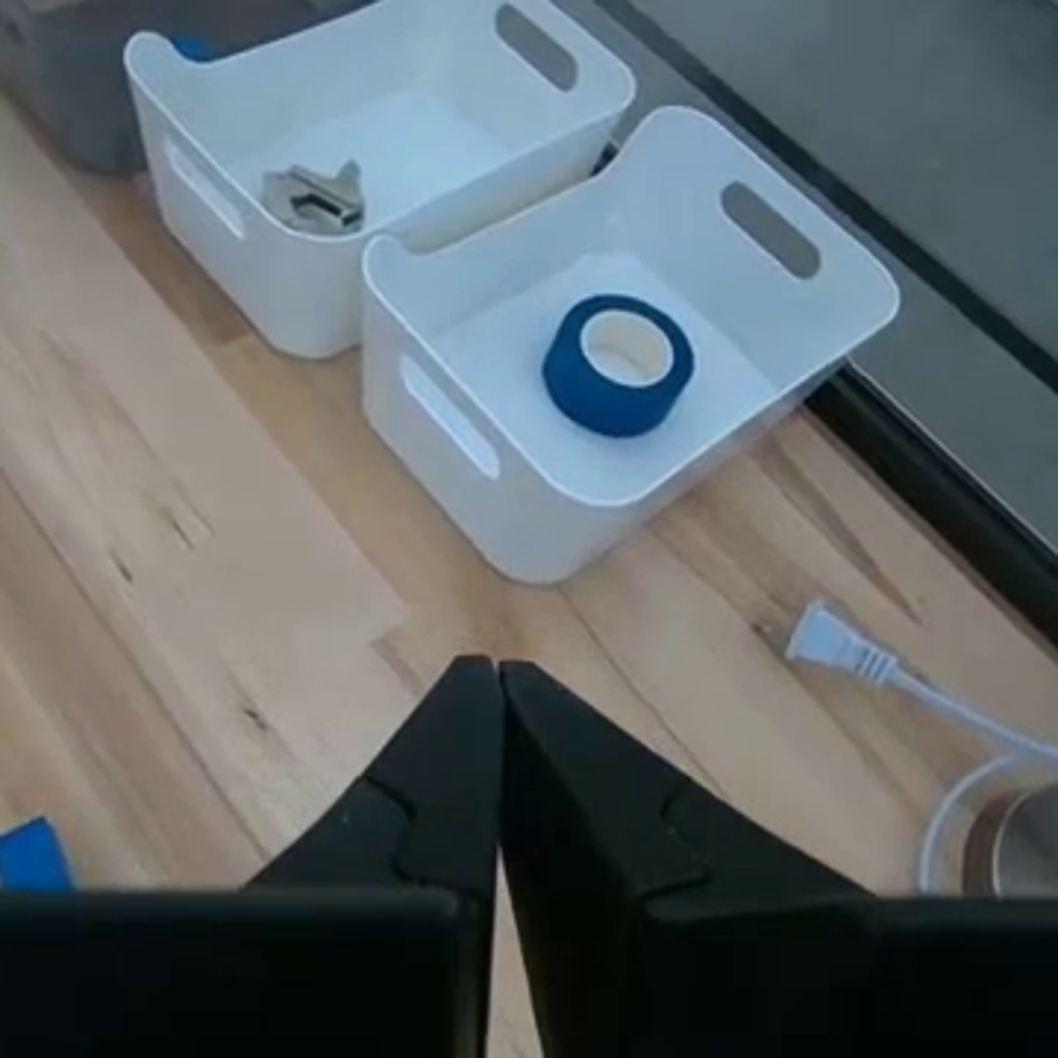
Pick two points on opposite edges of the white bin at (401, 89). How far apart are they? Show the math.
True span ~ 19.7 cm
Edge pixels: (161, 205), (603, 144)
Span in the image = sqrt((603 - 161)**2 + (205 - 144)**2) = 446 px
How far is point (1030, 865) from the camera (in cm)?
34.6
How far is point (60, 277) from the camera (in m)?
0.42
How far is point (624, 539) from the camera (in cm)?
40.5
